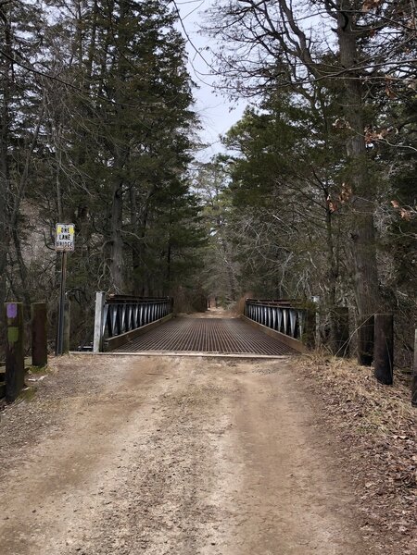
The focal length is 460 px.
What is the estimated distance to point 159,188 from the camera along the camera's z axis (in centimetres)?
2181

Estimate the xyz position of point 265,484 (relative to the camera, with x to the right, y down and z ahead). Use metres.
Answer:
(0.40, 1.44, 3.20)

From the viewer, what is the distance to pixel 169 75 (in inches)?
679

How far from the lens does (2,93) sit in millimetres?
13234

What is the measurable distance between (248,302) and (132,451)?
1770 cm

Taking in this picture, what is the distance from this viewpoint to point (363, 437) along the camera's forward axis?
3.86 m

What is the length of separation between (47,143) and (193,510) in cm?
1038

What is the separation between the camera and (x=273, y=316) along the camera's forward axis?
1280cm

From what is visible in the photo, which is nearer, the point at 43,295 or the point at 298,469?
the point at 298,469

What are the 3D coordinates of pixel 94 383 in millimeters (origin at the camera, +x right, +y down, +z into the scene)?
(-1486, 1389, 6012)

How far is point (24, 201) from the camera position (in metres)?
16.7

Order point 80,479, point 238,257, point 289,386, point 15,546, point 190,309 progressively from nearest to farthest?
point 15,546
point 80,479
point 289,386
point 238,257
point 190,309

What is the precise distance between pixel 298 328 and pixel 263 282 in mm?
14345

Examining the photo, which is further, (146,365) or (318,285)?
(318,285)

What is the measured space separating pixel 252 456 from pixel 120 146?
10344 millimetres

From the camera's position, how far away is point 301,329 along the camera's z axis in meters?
8.59

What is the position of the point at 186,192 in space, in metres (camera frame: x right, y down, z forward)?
(-1.19, -4.62, 25.00)

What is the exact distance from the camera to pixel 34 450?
3.83 m

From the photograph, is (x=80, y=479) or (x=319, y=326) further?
(x=319, y=326)

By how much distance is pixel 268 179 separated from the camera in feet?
27.5

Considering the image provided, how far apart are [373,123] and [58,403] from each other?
7.82 metres

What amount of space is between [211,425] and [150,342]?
19.8ft

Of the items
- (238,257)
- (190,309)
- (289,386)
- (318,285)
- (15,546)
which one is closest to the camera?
(15,546)
